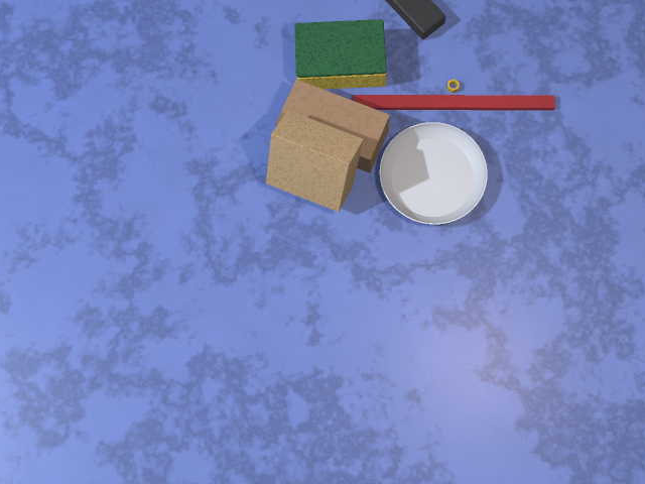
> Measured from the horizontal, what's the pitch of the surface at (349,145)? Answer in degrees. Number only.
27
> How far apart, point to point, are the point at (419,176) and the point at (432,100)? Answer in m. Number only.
0.09
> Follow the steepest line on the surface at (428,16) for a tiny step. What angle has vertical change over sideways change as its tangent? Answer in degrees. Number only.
0
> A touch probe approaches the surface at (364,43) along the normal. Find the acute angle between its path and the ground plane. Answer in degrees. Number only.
90
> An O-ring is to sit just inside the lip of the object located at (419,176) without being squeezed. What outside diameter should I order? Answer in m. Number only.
0.11
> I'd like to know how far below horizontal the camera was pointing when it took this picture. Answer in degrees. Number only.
75
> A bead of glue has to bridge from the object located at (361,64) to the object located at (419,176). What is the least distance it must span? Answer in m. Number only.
0.06
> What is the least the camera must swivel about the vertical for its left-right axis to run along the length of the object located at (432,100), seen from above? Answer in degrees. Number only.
1
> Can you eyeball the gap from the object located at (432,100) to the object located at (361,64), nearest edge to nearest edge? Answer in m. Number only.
0.01
